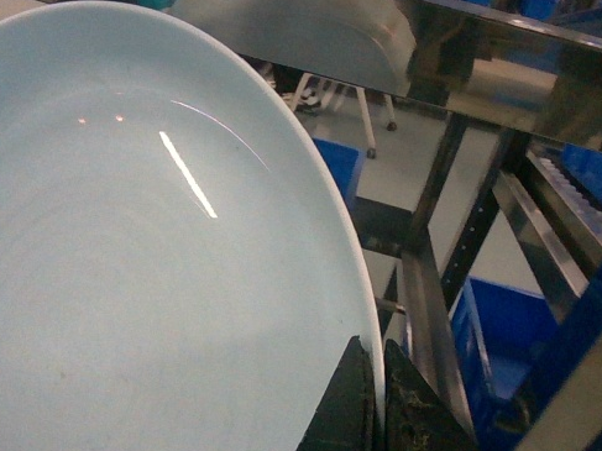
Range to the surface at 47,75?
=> 13.9 centimeters.
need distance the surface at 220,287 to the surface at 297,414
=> 3.5 centimeters.
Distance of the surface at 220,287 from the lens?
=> 12.1 centimeters.
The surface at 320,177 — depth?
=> 9.4 centimeters.
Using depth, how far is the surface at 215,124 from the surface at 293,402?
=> 6.9 centimeters.
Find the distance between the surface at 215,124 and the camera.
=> 12.4 centimeters.
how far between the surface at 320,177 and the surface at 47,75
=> 9.1 centimeters.
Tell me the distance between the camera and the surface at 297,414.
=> 10.9 centimeters.
